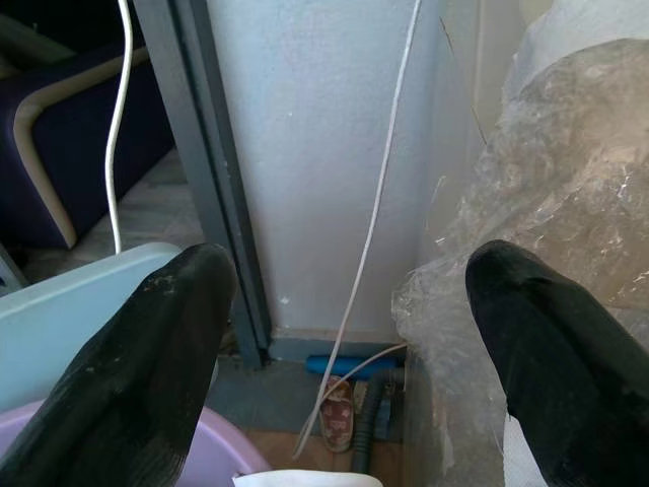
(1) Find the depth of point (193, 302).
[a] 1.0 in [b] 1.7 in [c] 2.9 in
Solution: c
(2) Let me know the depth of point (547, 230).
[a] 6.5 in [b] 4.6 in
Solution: b
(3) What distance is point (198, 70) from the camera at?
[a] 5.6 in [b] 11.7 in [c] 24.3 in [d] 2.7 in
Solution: c
